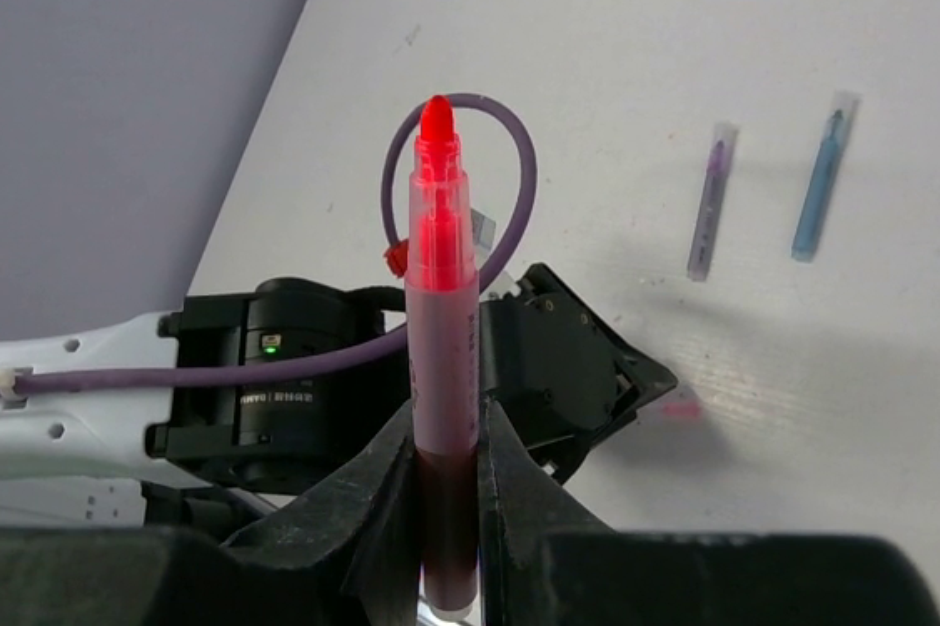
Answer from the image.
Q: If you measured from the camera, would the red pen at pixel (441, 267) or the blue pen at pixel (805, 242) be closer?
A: The red pen
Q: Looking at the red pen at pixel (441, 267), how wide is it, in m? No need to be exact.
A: 0.01 m
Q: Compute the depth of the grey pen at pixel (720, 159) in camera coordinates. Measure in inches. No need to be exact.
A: 19 in
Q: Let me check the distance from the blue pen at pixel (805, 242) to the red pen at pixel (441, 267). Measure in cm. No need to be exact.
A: 40 cm
